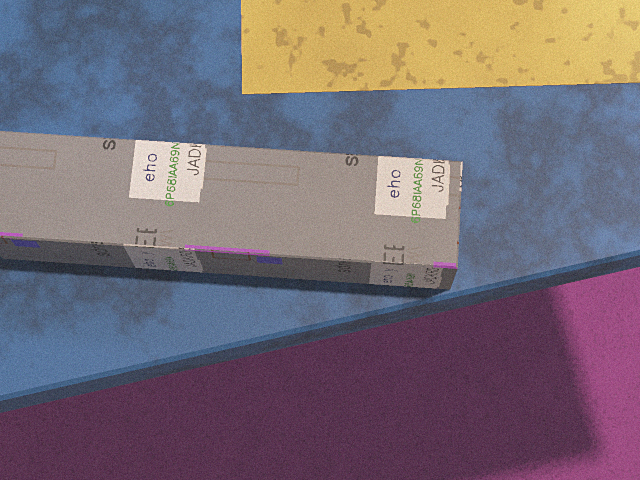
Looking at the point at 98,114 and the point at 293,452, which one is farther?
the point at 293,452

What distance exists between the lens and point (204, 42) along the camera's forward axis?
0.620 meters

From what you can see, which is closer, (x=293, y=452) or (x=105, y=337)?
(x=105, y=337)

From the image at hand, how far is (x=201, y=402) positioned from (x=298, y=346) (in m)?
0.109

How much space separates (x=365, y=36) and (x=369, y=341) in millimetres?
707

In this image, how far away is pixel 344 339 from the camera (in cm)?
129.9

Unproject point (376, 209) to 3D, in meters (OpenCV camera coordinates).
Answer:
(0.024, -0.013, 0.557)

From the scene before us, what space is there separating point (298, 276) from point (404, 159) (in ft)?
0.231

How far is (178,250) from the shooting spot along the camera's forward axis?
0.555 meters

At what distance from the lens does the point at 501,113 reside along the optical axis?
60.8cm

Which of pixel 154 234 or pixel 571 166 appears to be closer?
pixel 154 234

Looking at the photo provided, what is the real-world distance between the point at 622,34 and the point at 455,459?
28.21 inches

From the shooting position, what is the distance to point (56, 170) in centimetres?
56.3

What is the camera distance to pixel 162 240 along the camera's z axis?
554 millimetres

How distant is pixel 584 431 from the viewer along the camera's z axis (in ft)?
4.174

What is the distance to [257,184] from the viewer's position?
22.08 inches

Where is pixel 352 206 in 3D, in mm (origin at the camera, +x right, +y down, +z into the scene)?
(14, -14, 558)
